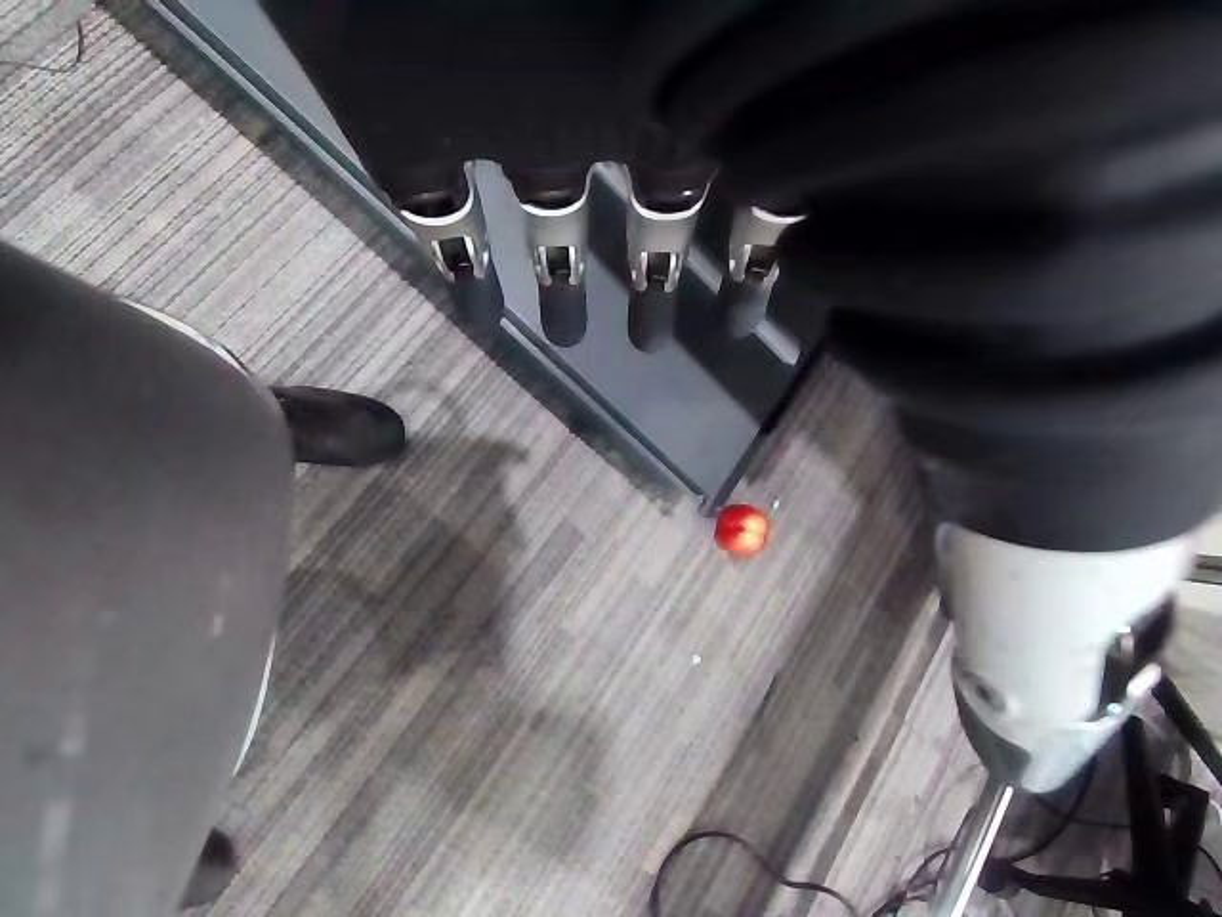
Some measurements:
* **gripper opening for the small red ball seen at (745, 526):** 6 cm.
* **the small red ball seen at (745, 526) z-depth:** 69 cm.
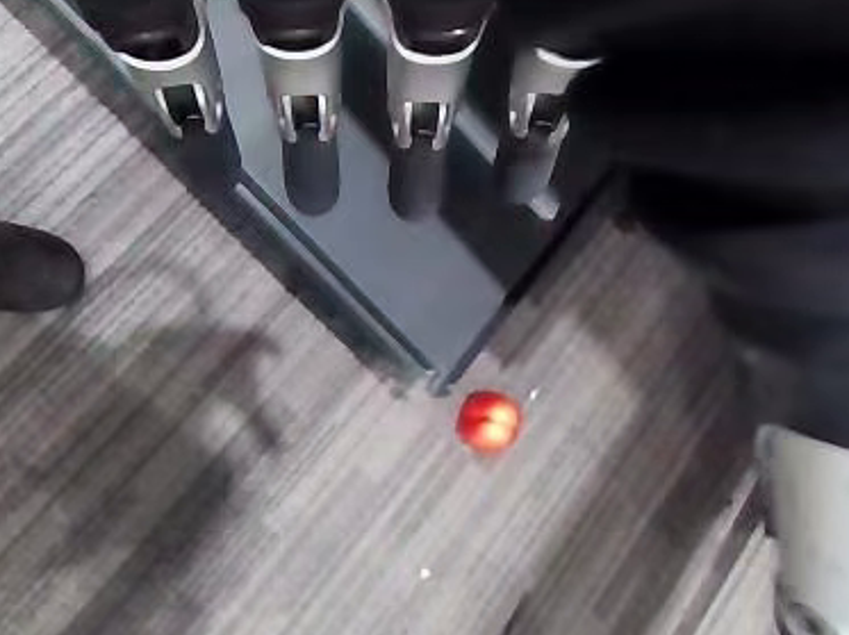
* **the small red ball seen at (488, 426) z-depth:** 69 cm.
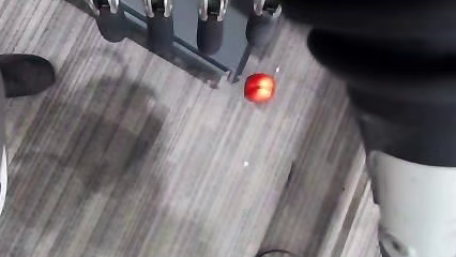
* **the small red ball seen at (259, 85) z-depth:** 67 cm.
